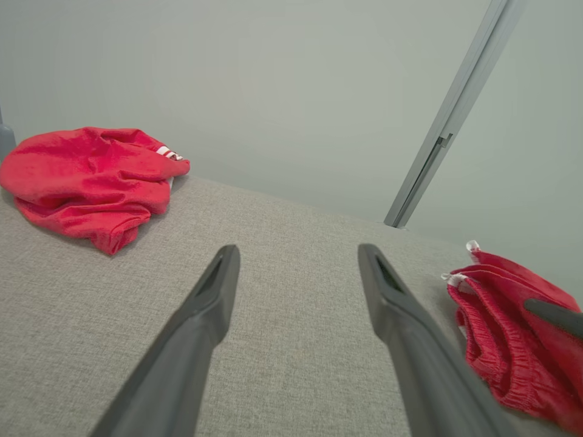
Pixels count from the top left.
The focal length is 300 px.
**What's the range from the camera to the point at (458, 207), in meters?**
The depth is 0.773 meters.

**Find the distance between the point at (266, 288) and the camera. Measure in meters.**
About 0.267 meters.

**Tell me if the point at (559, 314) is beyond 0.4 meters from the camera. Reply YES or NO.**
NO

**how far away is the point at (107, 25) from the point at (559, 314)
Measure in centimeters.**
Just about 83.1 centimeters.

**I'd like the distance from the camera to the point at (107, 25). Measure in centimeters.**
Roughly 61.0 centimeters from the viewpoint.

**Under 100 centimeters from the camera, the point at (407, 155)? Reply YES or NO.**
YES

